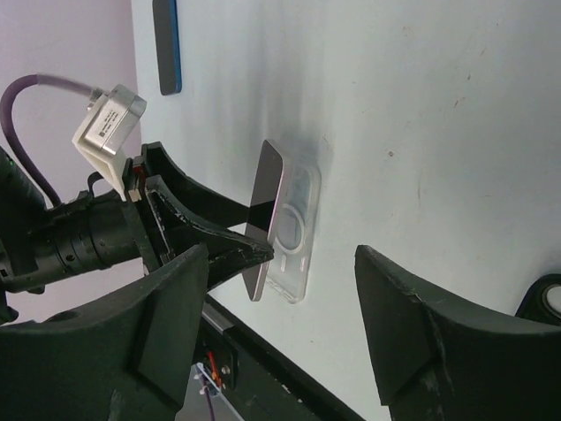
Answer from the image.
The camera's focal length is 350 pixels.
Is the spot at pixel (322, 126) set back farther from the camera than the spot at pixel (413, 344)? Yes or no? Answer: yes
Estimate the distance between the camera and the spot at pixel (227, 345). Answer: 0.51 m
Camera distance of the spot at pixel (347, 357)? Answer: 0.33 m
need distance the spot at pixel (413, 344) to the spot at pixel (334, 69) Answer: 0.26 m
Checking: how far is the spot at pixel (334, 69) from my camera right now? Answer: 0.29 m
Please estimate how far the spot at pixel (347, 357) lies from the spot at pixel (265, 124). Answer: 0.25 m
